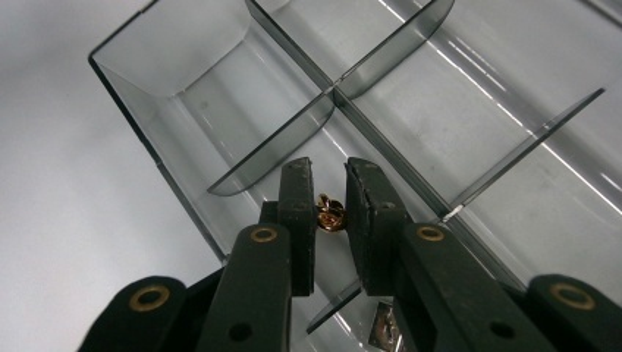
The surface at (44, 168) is 0.0 cm above the tabletop.
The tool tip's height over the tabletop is 1.9 cm.
